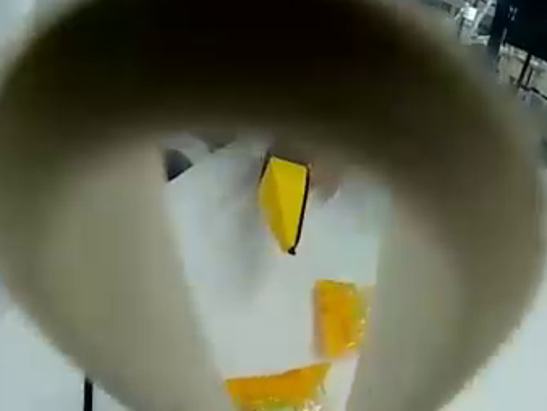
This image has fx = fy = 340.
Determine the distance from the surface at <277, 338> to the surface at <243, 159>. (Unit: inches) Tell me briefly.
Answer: The Euclidean distance from the surface at <277, 338> to the surface at <243, 159> measures 7.5 in.
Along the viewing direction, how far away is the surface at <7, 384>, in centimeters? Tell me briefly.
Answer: The range from the camera to the surface at <7, 384> is 10.9 cm.
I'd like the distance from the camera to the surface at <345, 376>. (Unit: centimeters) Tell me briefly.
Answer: The camera is separated from the surface at <345, 376> by 14.5 cm.
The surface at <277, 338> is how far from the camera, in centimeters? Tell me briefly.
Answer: In camera coordinates, the surface at <277, 338> has a depth of 16.2 cm.
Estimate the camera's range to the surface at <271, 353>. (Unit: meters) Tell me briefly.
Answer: From the viewpoint of this photo, the surface at <271, 353> is 0.154 m away.
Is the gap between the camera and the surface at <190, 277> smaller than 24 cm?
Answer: yes
